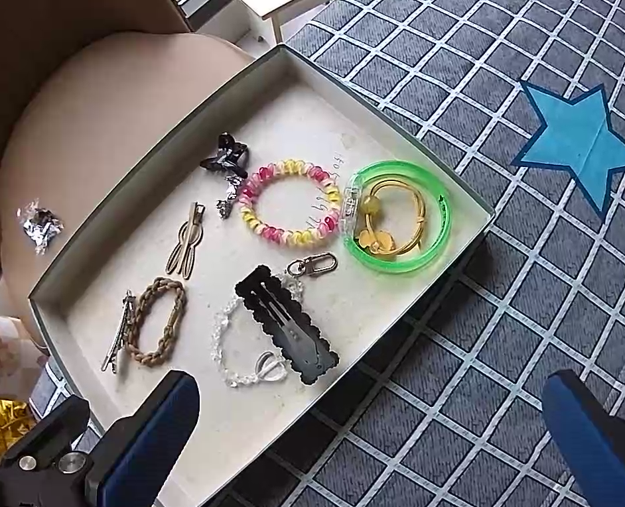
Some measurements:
how much further is the spot at (308, 72) than the spot at (391, 480) from the cam
A. 3.0 cm B. 6.4 cm
B.
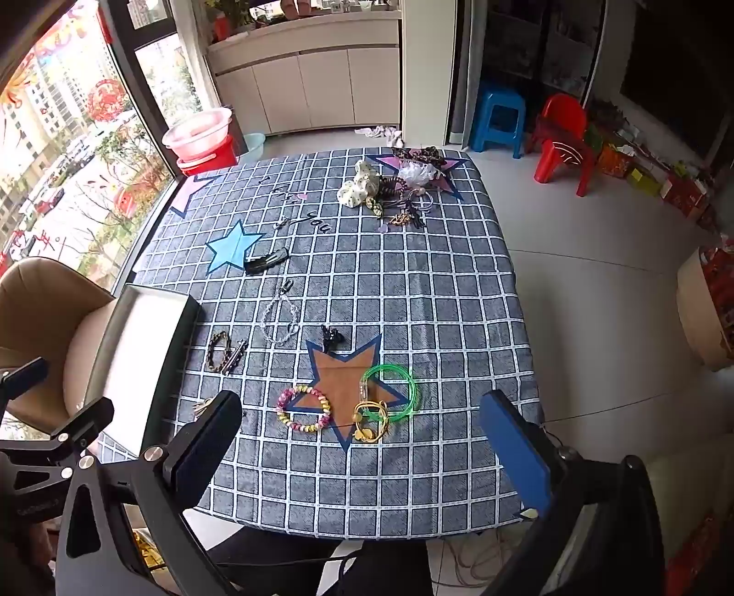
how much further is the spot at (218, 482) than the spot at (503, 455) from the cam
A. 23.1 cm B. 49.3 cm
A.
